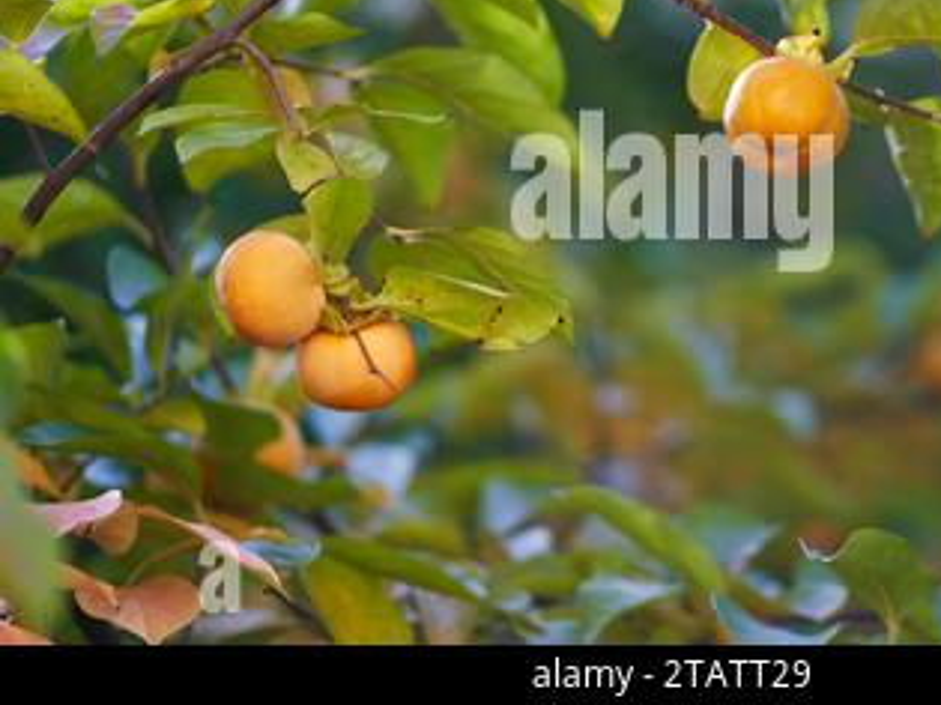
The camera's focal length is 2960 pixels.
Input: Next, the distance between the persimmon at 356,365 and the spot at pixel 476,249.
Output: 0.09 metres
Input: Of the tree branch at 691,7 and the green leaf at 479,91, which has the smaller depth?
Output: the tree branch
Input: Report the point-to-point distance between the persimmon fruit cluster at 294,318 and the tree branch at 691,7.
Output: 0.25 metres
